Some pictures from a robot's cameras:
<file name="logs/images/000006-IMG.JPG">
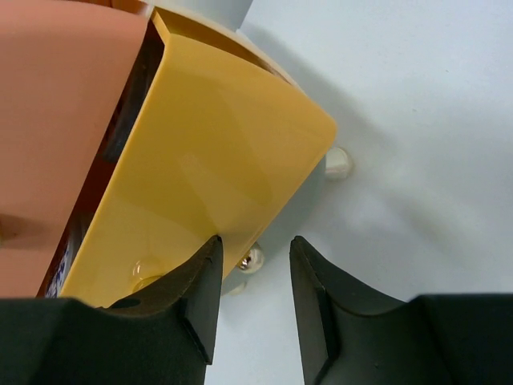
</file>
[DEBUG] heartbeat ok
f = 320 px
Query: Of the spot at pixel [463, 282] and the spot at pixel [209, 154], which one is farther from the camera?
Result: spot at pixel [463, 282]
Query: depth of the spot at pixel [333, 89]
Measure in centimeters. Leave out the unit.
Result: 26.8
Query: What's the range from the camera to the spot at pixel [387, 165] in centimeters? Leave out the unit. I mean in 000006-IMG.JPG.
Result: 21.9
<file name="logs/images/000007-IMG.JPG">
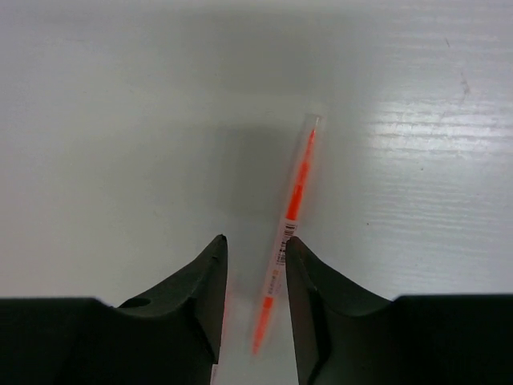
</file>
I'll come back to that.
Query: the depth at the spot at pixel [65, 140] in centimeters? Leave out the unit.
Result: 18.9
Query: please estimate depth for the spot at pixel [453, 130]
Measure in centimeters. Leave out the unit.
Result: 14.1
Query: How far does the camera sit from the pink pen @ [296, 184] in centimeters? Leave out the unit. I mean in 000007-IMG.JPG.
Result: 16.4
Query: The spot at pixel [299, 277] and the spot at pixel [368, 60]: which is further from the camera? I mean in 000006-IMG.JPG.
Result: spot at pixel [368, 60]
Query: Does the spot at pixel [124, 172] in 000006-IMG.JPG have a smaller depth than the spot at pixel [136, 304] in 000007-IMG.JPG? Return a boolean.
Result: false
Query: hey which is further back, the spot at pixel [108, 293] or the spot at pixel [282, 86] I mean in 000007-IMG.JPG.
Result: spot at pixel [108, 293]
